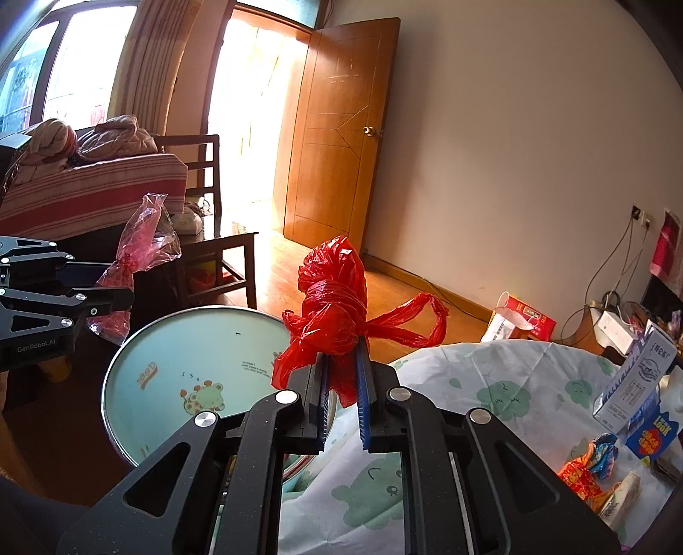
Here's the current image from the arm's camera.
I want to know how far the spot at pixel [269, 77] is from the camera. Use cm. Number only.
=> 275.0
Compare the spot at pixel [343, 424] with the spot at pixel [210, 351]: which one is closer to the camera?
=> spot at pixel [343, 424]
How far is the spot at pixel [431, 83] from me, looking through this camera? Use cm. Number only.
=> 129.2
